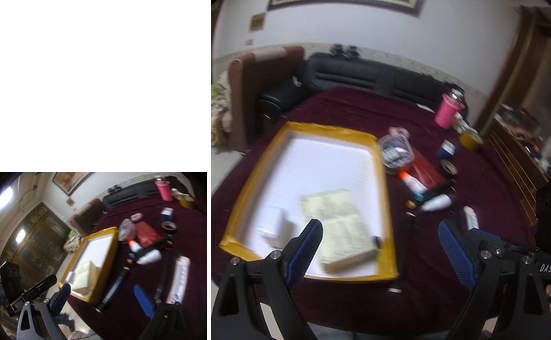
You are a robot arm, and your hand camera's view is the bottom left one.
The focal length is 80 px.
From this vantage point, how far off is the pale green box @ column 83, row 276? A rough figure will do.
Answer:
The depth is 24 centimeters.
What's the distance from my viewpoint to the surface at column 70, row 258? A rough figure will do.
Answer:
That's 256 centimeters.
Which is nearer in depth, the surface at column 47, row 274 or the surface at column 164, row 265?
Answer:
The surface at column 164, row 265 is nearer the lens.
